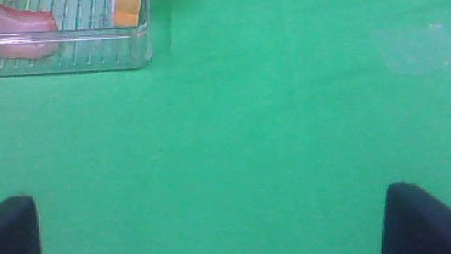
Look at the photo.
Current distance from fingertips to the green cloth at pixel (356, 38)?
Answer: 390 mm
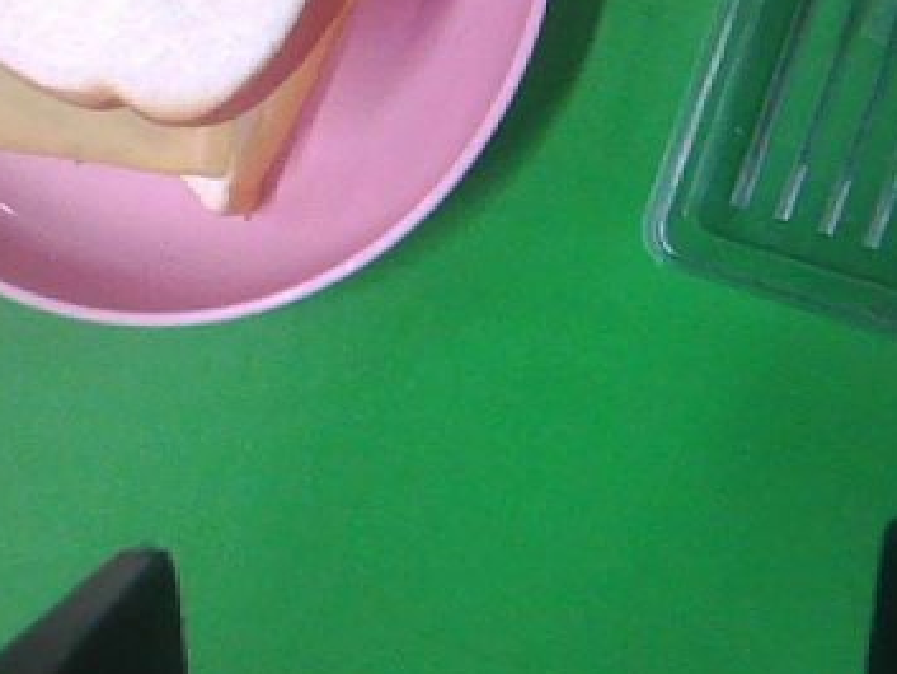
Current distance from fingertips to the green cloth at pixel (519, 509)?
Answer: 214 mm
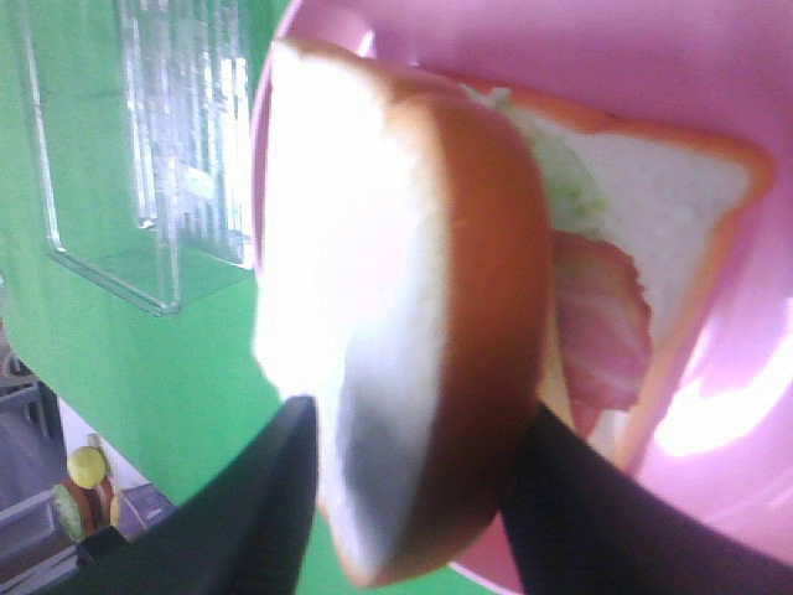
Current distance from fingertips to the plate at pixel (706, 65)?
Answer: 110 mm
